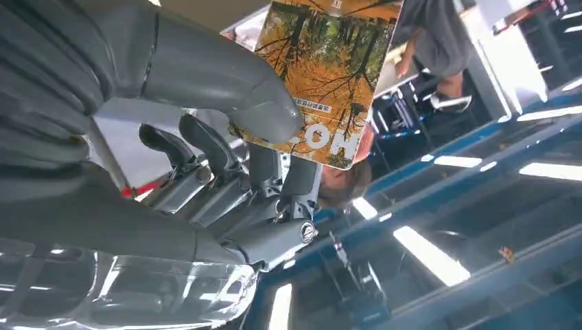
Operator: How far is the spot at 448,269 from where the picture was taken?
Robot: I'd estimate 2445 millimeters.
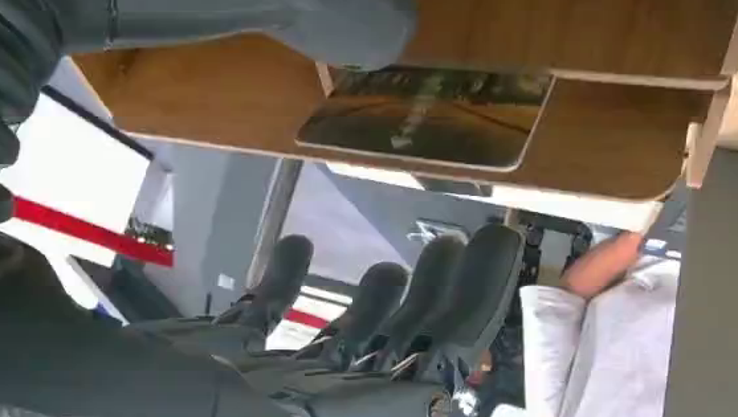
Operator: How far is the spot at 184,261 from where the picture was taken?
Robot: I'd estimate 1376 millimeters.
